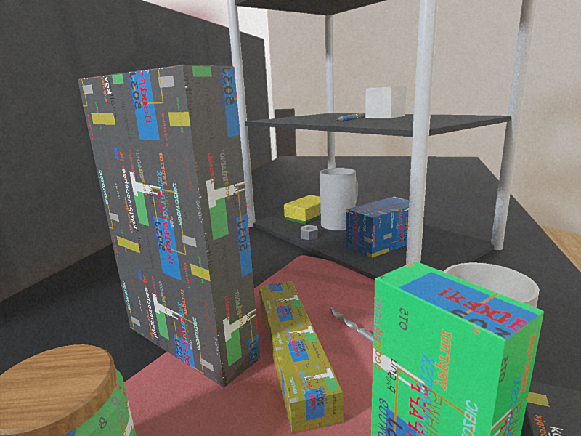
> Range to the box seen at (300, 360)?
Roughly 34.9 cm
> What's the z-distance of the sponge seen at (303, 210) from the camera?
Roughly 77.6 cm
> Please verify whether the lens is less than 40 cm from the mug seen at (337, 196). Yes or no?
No
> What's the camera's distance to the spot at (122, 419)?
Roughly 25.2 cm
